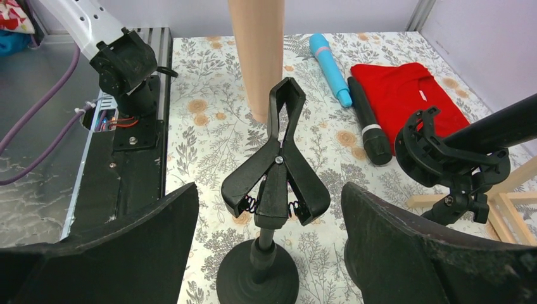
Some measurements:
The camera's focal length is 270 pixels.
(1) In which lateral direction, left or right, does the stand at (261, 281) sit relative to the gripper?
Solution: left
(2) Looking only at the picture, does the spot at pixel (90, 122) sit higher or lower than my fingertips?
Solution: higher
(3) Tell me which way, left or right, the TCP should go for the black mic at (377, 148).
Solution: right
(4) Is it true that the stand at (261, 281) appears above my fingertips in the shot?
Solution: no
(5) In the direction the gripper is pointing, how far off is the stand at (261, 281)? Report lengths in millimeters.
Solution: ~18 mm
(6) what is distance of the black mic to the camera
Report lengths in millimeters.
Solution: ~473 mm
